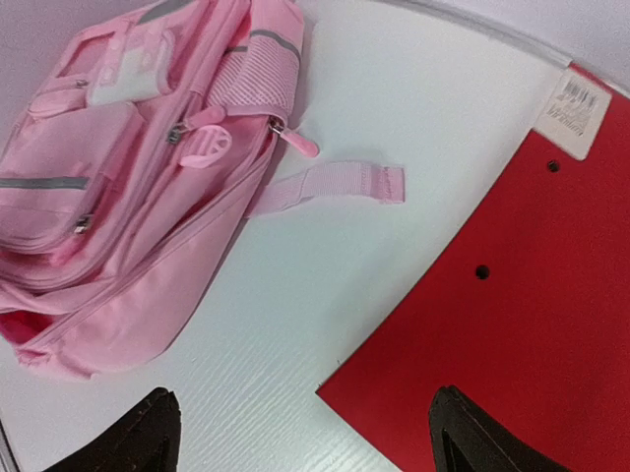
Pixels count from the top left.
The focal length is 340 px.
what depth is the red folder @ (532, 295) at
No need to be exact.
6 in
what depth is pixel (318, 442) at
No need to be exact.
7 in
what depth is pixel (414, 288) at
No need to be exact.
7 in
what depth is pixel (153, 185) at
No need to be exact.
9 in
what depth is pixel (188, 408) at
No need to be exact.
8 in
